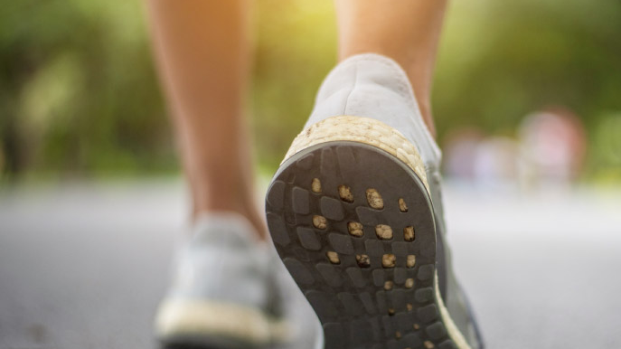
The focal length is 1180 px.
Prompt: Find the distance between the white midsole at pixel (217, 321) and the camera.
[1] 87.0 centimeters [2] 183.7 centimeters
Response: 1

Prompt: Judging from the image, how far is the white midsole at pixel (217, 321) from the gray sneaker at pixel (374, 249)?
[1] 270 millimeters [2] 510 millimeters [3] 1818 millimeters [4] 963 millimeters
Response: 1

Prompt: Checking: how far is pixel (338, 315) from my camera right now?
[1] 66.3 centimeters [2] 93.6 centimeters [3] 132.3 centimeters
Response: 1

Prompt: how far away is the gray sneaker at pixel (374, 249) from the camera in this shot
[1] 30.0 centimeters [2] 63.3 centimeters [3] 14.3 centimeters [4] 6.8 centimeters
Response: 2

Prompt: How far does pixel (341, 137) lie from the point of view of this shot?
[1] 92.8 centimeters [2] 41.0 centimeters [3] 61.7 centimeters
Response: 3

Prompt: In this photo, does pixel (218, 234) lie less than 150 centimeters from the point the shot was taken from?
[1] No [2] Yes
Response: 2

